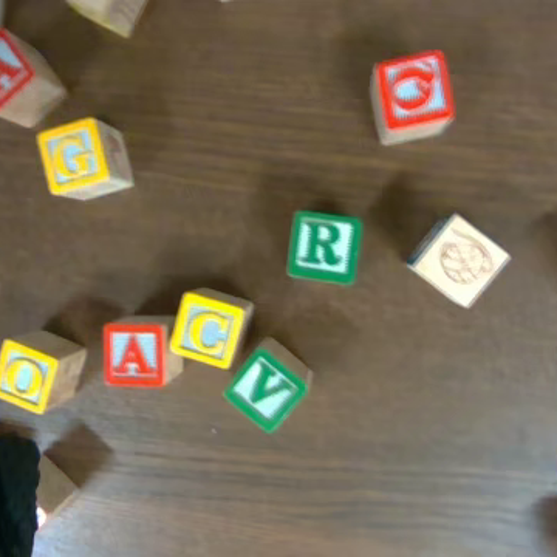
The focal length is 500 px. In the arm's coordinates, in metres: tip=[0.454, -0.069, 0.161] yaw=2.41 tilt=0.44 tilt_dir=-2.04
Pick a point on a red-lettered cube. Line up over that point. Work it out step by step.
Red-lettered cube: at (10, 76)
Spot straight below the gripper: (320, 335)
Gap right in the picture ~ -0.150 m
Gap up in the picture ~ 0.126 m
Picture right, in the arm's axes = (cos(yaw), sin(yaw)) = (cos(2.41), sin(2.41)) = (-0.744, 0.668)
Picture up, in the arm's axes = (-sin(yaw), cos(yaw)) = (-0.668, -0.744)
Move = gap right * picture right + gap up * picture up = -0.150 * (-0.744, 0.668) + 0.126 * (-0.668, -0.744) = (0.027, -0.194) m
Target = tip + move = (0.454, -0.069) + (0.027, -0.194) = (0.481, -0.263) m
Length of the move = sqrt(0.027**2 + (-0.194)**2) = 0.196 m
Lined up to begin with (within 0.02 m)? 0.196 >= 0.02, so no
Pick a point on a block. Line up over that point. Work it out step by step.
Block: at (460, 260)
Spot straight below the gripper: (320, 335)
Gap right in the picture ~ 0.062 m
Gap up in the picture ~ 0.040 m
Picture right, in the arm's axes = (cos(yaw), sin(yaw)) = (cos(2.41), sin(2.41)) = (-0.744, 0.668)
Picture up, in the arm's axes = (-sin(yaw), cos(yaw)) = (-0.668, -0.744)
Move = gap right * picture right + gap up * picture up = 0.062 * (-0.744, 0.668) + 0.040 * (-0.668, -0.744) = (-0.073, 0.012) m
Target = tip + move = (0.454, -0.069) + (-0.073, 0.012) = (0.381, -0.057) m
Length of the move = sqrt((-0.073)**2 + 0.012**2) = 0.074 m
Lined up to begin with (within 0.02 m)? 0.074 >= 0.02, so no
